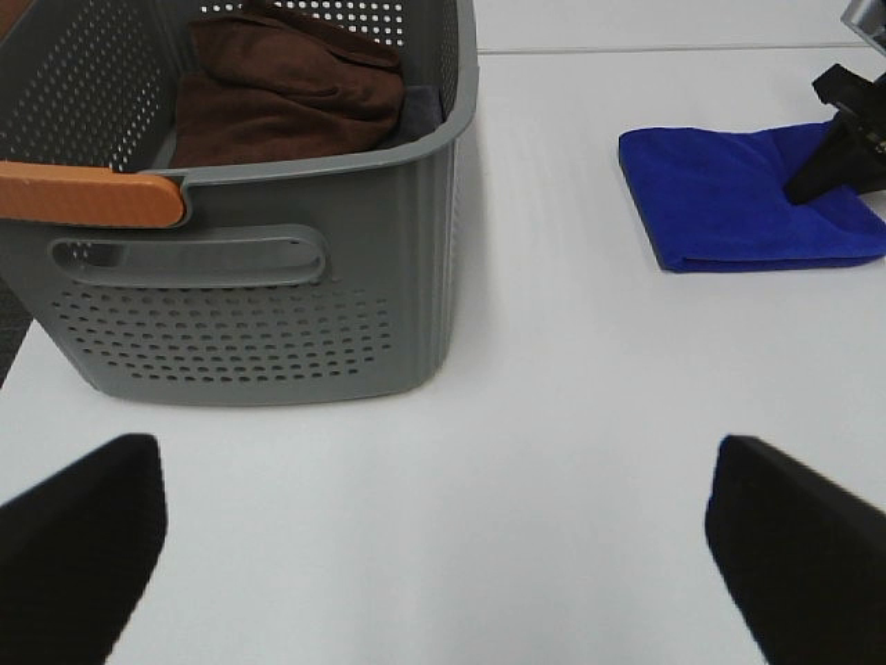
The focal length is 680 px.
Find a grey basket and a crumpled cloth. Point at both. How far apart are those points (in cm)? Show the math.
Grey basket: at (278, 319), depth ≈ 32.0 cm
Crumpled cloth: at (284, 90), depth ≈ 49.3 cm
Offset across the image ≈ 16.4 cm
Depth offset = 49.3 − 32.0 = 17.3 cm
Straight-line distance = √(offset across the image² + depth offset²) = √(16.4² + 17.3²) = 23.8 cm
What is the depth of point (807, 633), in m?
0.094
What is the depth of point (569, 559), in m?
0.336
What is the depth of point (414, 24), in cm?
52.5
